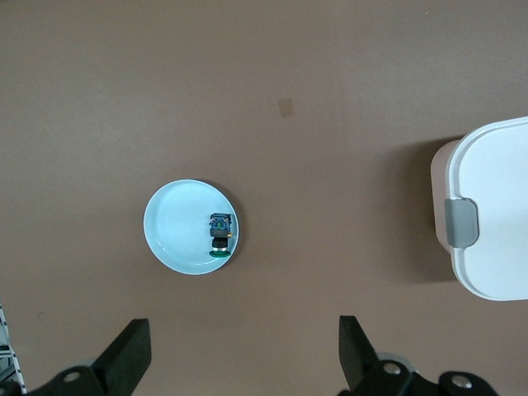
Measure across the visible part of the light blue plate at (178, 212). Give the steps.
Physical span ≈ 18.2 cm
Opposite edges: (190, 180), (190, 274)
Apparent span = 274 - 180 = 94 px
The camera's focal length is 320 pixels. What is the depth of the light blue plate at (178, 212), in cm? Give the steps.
Depth = focal length · physical span / apparent span = 320 · 18.2 / 94 = 62.0 cm
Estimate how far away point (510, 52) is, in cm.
50.0
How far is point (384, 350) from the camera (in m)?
0.616
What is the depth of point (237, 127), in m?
0.572
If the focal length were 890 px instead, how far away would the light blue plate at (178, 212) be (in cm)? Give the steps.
Depth = focal length · physical span / apparent span = 890 · 18.2 / 94 = 172.3 cm
